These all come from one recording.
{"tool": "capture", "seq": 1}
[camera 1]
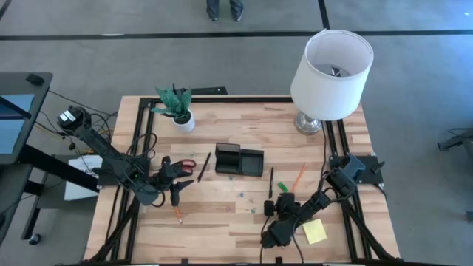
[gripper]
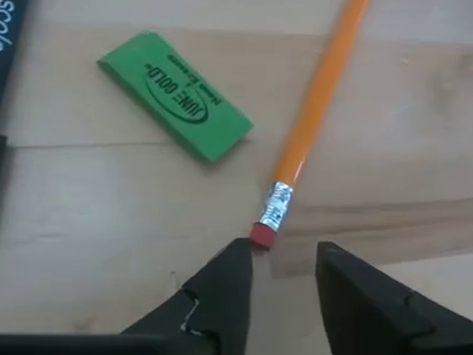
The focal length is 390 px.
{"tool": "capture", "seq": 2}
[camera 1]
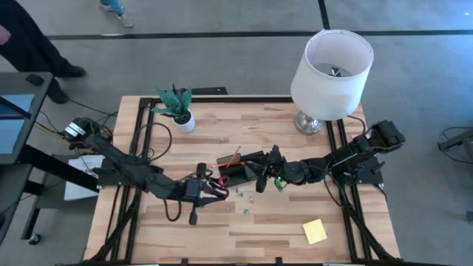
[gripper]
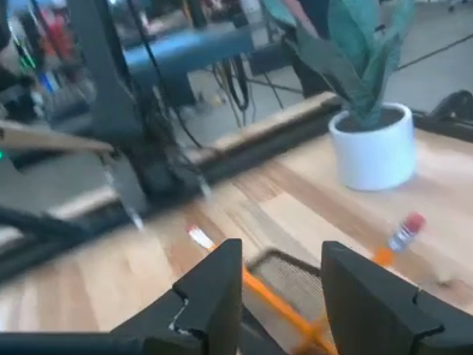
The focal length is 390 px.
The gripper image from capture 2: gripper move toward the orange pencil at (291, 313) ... Right 1.5 centimeters; down 8.7 centimeters; forward 8.4 centimeters
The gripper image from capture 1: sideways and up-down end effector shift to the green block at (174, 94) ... Left 3.0 centimeters; up 4.2 centimeters
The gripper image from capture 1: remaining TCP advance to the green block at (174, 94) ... 1.6 centimeters
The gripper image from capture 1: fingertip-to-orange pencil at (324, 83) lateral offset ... Right 1.5 centimeters
